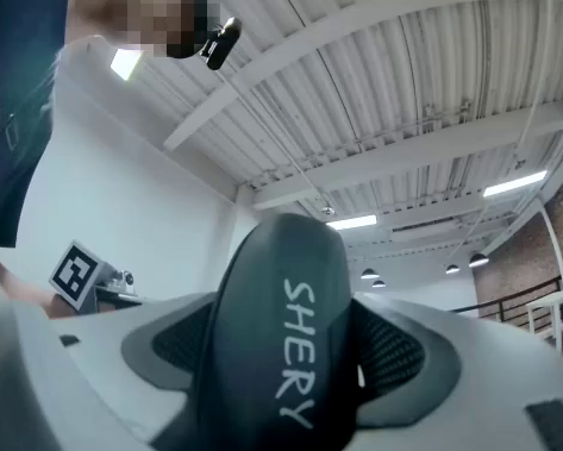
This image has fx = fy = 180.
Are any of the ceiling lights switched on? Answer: Yes, several lights on the ceiling are glowing.
Tell me how far into the scene the spot at pixel (x=139, y=269) sits, measured from the camera. Answer: 1.73 m.
What depth would a depth sensor at the camera report for the spot at pixel (x=206, y=246)? Answer: 2.47 m.
Which is more close to camera, the dark oval case seen at (x=285, y=361) or the spot at pixel (x=151, y=194)? Answer: The dark oval case seen at (x=285, y=361).
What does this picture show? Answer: A wide-angle view looks up past a dark, rounded object with SHERY written on it in white, toward the corrugated white ceiling of a large room with a brick wall on the right.
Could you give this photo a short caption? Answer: Dark rounded object labeled SHERY under a white ceiling
